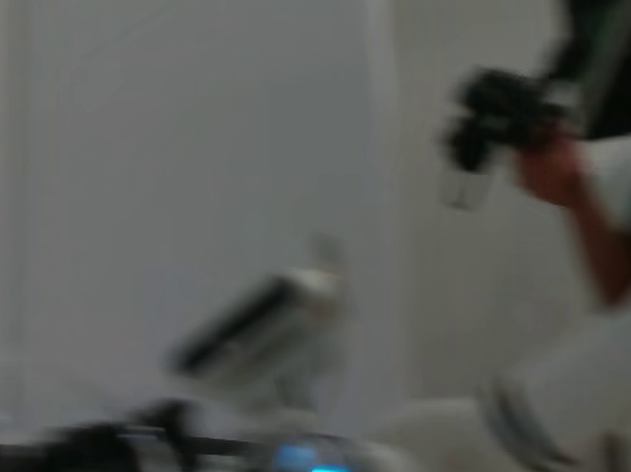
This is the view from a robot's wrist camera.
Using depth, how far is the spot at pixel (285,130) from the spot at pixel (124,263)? about 20.4 centimetres
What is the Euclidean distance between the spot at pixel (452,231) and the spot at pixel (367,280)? about 111.7 centimetres
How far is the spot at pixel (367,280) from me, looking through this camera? about 81.3 centimetres
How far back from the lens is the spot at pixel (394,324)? about 80.2 centimetres
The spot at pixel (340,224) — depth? about 82.7 centimetres
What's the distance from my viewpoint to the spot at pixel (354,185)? about 83.2 centimetres
